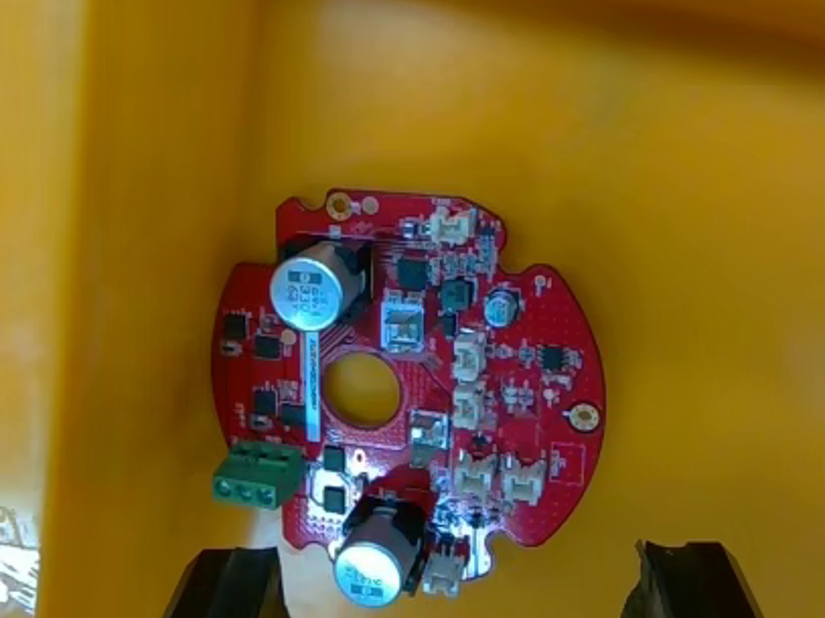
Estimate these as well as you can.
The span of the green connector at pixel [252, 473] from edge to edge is 1.9 cm.
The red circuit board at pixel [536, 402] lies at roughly 17.1 cm from the camera.
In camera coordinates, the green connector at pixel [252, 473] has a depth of 17.6 cm.
